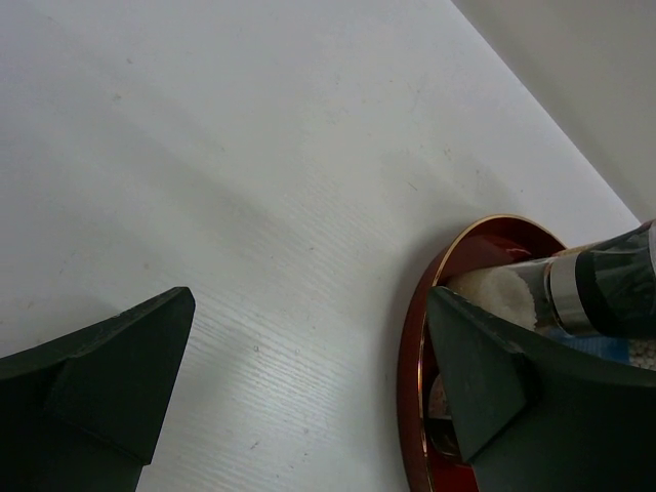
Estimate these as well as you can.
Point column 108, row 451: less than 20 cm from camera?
yes
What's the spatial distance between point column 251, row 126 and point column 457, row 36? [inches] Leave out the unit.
12.0
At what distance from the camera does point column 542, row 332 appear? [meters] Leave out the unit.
0.236
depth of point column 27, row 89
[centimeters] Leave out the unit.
17.6
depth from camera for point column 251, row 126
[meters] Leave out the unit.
0.239
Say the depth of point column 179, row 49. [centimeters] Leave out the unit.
22.5
